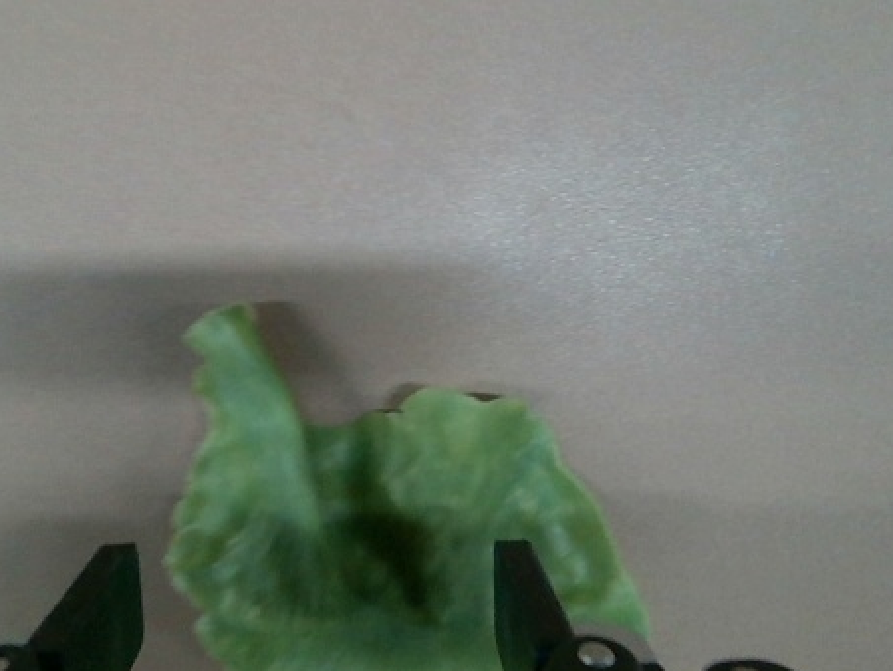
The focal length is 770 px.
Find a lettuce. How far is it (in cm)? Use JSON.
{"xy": [330, 550], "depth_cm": 18.2}
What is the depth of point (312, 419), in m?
0.19
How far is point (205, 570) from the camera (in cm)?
18.0
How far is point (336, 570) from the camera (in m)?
0.18
